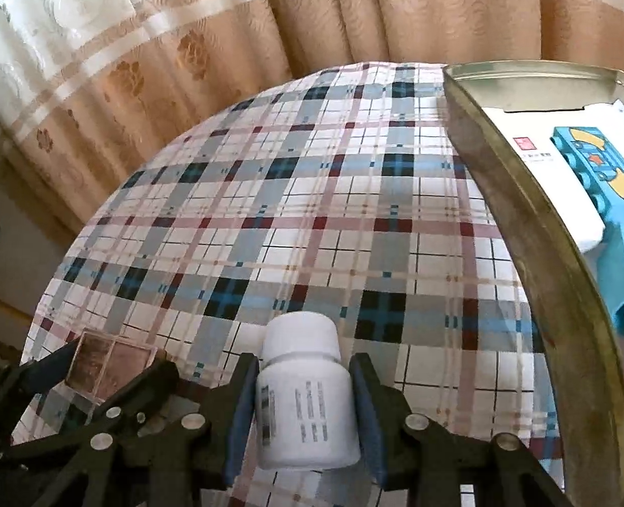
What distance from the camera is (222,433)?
0.069 m

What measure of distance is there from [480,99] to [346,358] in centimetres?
20.1

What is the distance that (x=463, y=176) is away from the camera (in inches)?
6.91

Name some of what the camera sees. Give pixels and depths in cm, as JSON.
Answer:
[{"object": "white pill bottle", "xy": [305, 399], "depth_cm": 8.7}, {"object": "brass-coloured tin tray", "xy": [568, 287], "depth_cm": 8.2}, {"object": "white carton", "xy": [548, 170], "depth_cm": 11.5}]

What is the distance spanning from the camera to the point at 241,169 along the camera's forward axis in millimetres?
233

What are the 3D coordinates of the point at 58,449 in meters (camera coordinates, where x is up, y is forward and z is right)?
(-0.063, 0.061, -0.084)

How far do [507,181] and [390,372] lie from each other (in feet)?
0.331

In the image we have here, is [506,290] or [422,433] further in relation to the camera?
[506,290]

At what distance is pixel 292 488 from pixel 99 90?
2.066 feet

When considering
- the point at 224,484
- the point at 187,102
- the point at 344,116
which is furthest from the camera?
the point at 187,102

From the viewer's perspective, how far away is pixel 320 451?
7.8 centimetres

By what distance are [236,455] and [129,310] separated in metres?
0.149

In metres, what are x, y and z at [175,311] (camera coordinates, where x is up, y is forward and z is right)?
(-0.033, 0.168, -0.080)

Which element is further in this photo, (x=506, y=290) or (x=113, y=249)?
(x=113, y=249)

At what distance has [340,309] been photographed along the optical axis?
0.143 m

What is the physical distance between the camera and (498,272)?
0.133 m

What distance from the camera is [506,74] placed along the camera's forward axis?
0.166 metres

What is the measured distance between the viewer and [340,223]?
17.6 centimetres
